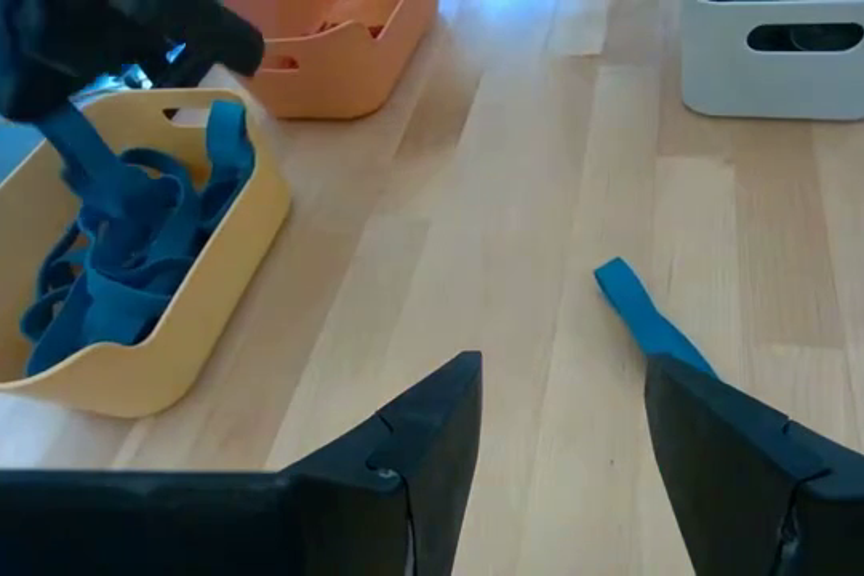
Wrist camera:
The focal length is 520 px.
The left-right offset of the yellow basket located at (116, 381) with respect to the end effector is twenty centimetres to the left.
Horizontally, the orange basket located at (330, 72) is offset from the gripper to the left.
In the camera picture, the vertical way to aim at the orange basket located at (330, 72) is up.
